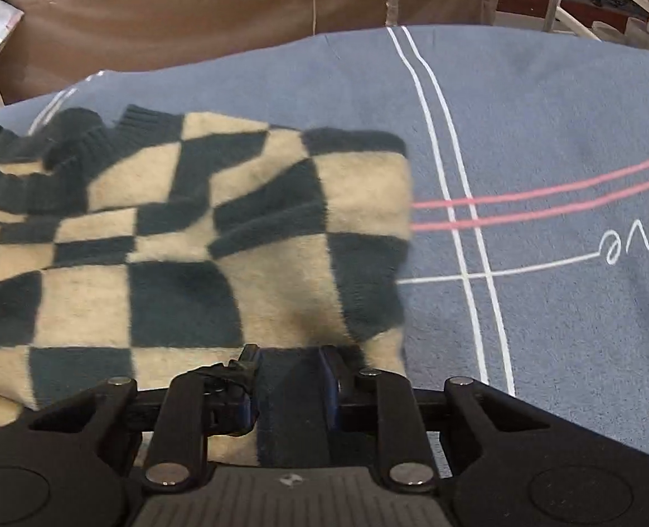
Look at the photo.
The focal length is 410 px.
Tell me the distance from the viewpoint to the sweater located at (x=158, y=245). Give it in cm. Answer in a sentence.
Looking through the camera, the sweater located at (x=158, y=245) is about 17.0 centimeters away.
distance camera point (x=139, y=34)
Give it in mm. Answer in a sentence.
The distance between the lens and point (x=139, y=34) is 785 millimeters.
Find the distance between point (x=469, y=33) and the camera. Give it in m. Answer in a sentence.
Seen from the camera, point (x=469, y=33) lies at a depth of 0.303 meters.
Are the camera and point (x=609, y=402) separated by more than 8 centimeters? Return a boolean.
True
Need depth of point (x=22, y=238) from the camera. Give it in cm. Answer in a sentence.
The camera is separated from point (x=22, y=238) by 18.6 centimeters.
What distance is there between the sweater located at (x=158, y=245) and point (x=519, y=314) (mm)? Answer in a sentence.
The 3D distance between the sweater located at (x=158, y=245) and point (x=519, y=314) comes to 170 millimeters.
